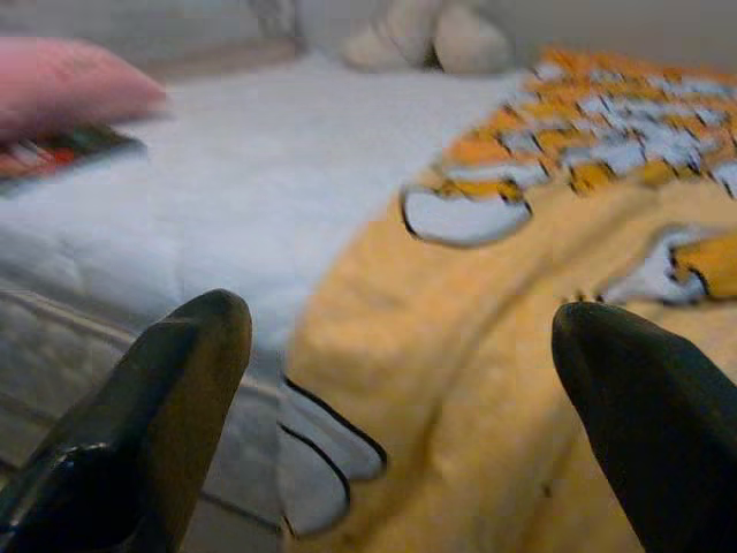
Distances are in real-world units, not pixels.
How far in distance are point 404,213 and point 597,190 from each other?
0.686ft

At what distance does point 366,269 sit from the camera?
423 mm

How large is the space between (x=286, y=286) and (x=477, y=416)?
0.20 m

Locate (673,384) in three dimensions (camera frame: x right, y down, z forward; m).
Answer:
(0.043, 0.015, 0.067)

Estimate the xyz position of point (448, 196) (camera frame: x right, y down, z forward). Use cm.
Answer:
(8.9, -9.0, 53.0)

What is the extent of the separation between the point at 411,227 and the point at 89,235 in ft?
1.15

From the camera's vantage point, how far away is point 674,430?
0.218 feet

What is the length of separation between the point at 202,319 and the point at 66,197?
0.61m

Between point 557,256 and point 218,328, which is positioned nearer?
point 218,328

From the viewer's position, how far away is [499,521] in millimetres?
322

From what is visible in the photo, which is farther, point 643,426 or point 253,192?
point 253,192

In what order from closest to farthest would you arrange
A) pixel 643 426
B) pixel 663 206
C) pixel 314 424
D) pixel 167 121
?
1. pixel 643 426
2. pixel 314 424
3. pixel 663 206
4. pixel 167 121

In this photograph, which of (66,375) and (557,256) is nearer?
(557,256)

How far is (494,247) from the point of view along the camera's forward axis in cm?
43.2

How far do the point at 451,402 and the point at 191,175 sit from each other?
46.3cm

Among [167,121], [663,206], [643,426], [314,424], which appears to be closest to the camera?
[643,426]

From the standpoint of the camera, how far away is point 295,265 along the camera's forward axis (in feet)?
1.45

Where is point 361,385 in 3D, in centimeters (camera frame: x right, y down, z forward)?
(-0.7, 8.4, 35.8)

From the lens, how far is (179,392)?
6.6 centimetres

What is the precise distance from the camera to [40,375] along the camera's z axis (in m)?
0.56

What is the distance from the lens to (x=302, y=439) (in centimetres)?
40.0

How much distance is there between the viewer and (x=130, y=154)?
681 millimetres
